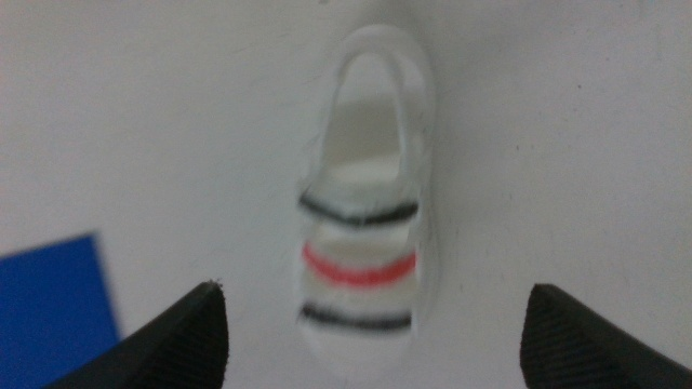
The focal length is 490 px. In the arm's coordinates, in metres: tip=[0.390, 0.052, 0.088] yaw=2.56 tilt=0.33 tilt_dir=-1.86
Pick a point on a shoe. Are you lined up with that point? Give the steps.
Shoe: pixel (366, 216)
Where the gripper would land: (375, 288)
Gap right in the image ≈ -0.004 m
Gap up in the image ≈ 0.022 m
Image right, in the arm's axes = (cos(yaw), sin(yaw)) = (cos(2.56), sin(2.56)) = (-0.836, 0.549)
Image up, in the arm's axes = (-sin(yaw), cos(yaw)) = (-0.549, -0.836)
Move = gap right × image right + gap up × image up = -0.004 × (-0.836, 0.549) + 0.022 × (-0.549, -0.836) = (-0.009, -0.021) m
Goal = tip + move = (0.390, 0.052) + (-0.009, -0.021) = (0.381, 0.031) m
Length of the move = √((-0.009)² + (-0.021)²) = 0.023 m
Lined up (within 0.02 m)? 0.023 ≥ 0.02, so no
